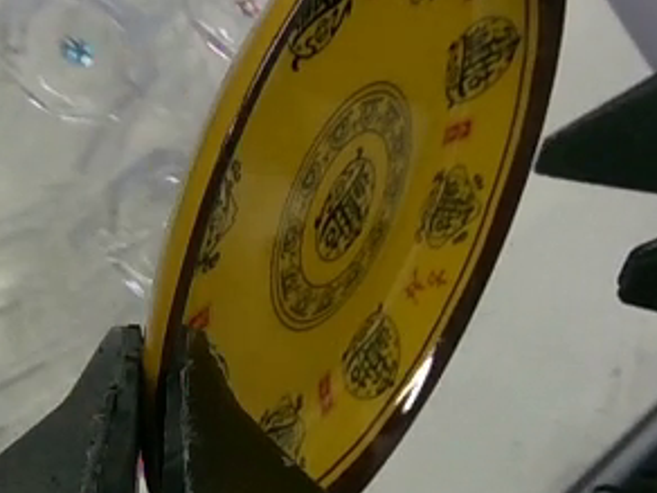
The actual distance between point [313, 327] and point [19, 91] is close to one hundred sixty-seven millimetres.
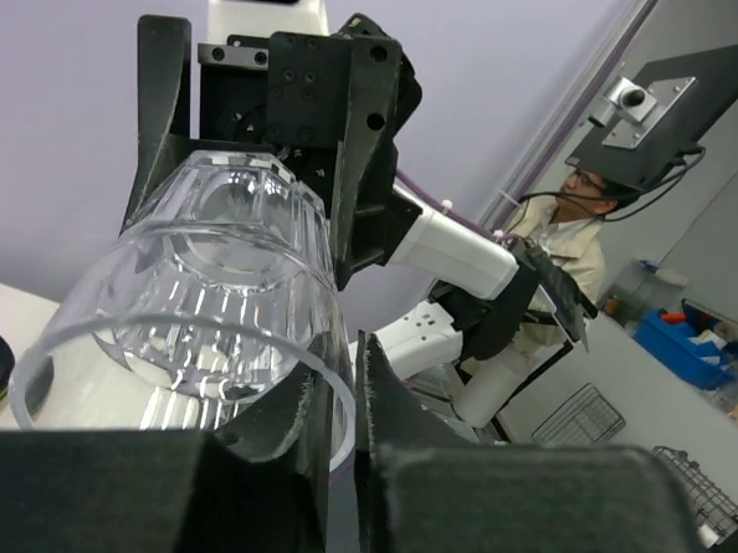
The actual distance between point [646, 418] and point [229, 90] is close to two thousand five hundred sixty millimetres.
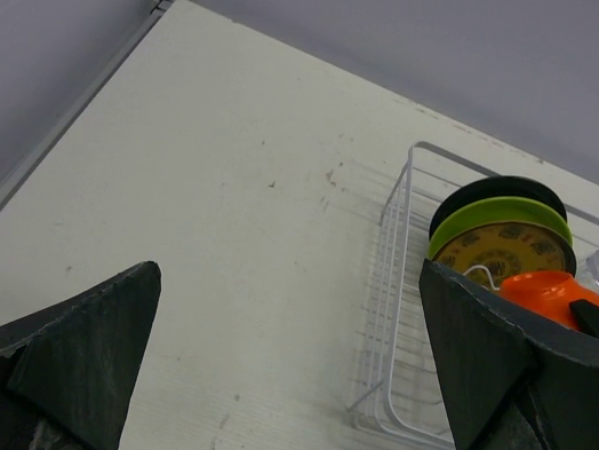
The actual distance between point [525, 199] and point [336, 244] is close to two hundred six millimetres.
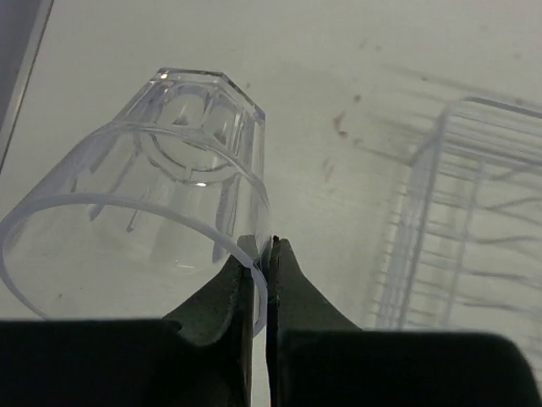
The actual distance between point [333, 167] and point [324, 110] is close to fifty-five millimetres.
